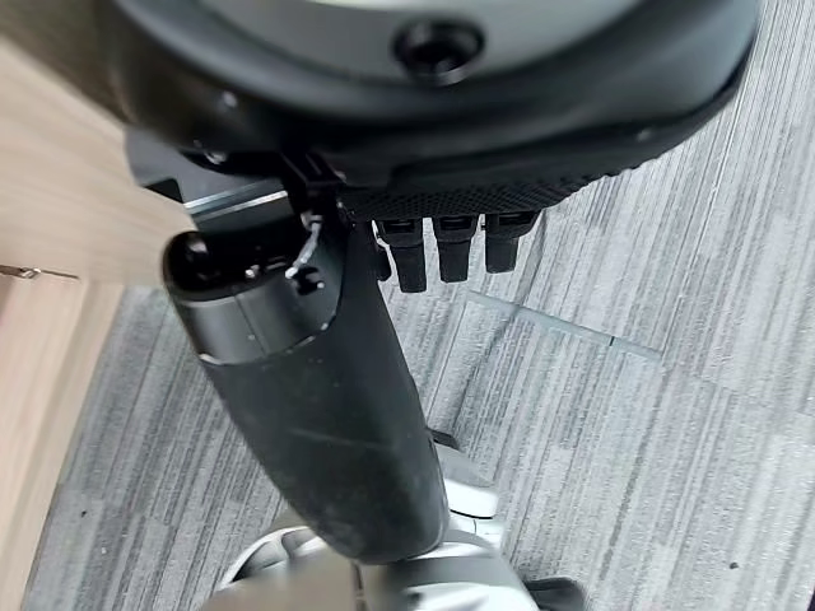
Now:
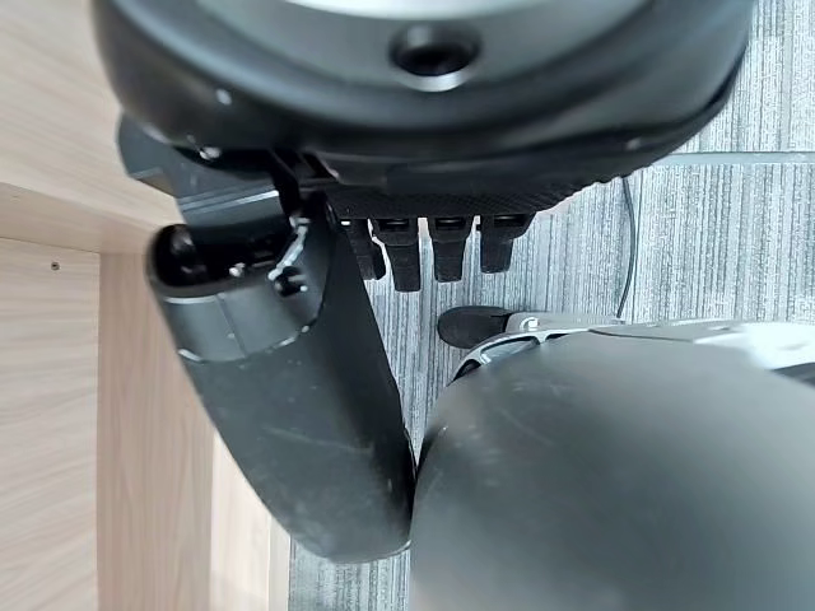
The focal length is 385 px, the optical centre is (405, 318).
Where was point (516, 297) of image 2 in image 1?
hidden
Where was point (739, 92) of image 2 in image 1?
[554, 265]
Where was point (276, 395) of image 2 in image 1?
moved
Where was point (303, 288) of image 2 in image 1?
moved
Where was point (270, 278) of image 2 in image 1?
moved
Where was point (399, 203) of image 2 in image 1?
on the gripper
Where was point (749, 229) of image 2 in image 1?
[529, 382]
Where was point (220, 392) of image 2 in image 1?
on the gripper
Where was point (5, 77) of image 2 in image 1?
out of view
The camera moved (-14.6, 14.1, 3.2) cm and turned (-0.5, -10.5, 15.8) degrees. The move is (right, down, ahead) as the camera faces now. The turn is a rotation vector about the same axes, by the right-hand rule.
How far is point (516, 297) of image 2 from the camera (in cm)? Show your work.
Match in image 1: hidden, so can't triangulate
Depth ~ 55.9 cm
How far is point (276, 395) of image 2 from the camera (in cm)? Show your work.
Match in image 1: it moved, so can't triangulate
Depth ~ 6.7 cm
